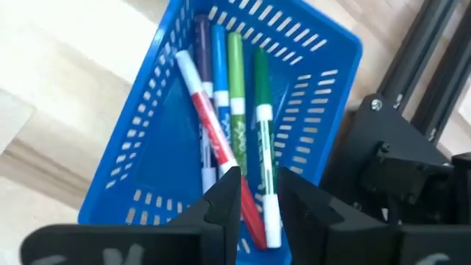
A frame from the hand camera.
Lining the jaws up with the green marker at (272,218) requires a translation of 1 centimetre right and 4 centimetres down.
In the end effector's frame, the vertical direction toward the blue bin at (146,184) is down.
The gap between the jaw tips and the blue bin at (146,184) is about 9 centimetres.
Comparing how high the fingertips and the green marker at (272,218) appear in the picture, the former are higher.
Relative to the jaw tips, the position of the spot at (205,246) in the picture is lower.
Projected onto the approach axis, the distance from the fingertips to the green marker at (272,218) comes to 2 centimetres.
